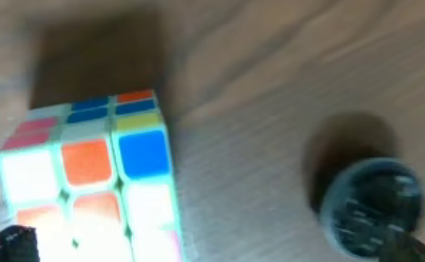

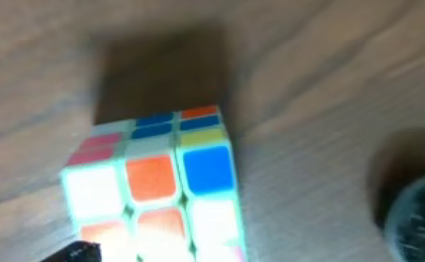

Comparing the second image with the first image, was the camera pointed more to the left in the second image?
yes
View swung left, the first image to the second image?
yes
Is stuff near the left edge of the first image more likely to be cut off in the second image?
no
